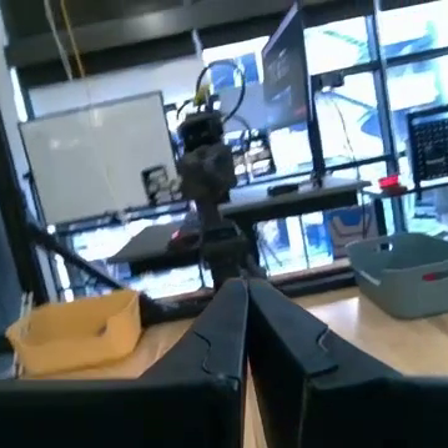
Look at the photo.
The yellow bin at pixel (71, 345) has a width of 19.9 cm.
